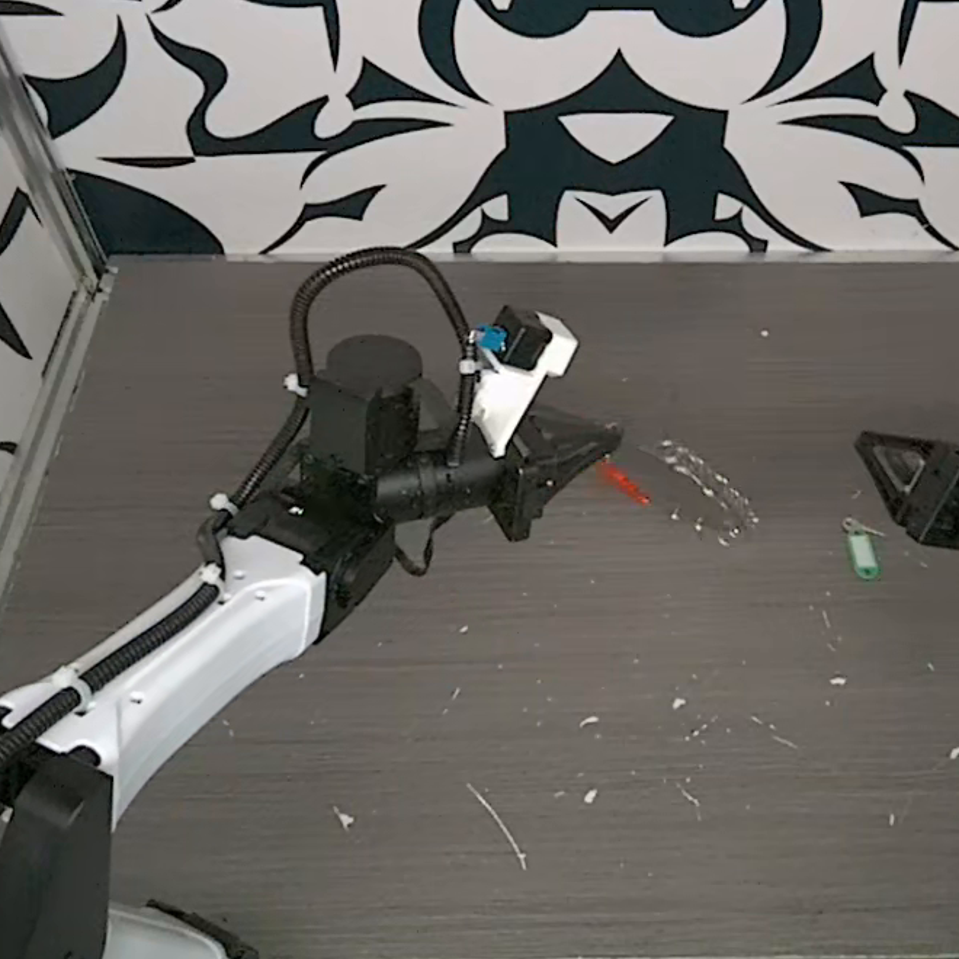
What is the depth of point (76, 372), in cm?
119.4
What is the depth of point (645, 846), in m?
0.842
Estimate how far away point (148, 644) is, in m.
0.515
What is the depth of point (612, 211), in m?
1.240
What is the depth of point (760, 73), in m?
1.114
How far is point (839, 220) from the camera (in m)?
1.255
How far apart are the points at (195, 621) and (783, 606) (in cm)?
57.9
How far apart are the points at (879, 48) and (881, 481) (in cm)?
51.3
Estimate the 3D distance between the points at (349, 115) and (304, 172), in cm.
9.4
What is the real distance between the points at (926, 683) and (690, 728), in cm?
20.9
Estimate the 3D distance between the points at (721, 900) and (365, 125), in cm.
80.0
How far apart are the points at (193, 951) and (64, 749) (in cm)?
24.8
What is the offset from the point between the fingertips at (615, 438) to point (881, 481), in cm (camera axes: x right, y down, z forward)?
19.0, 3.1, -0.1
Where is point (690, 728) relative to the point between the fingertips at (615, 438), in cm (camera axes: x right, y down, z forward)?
6.7, 24.4, 11.0
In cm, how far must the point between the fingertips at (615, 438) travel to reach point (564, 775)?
28.9
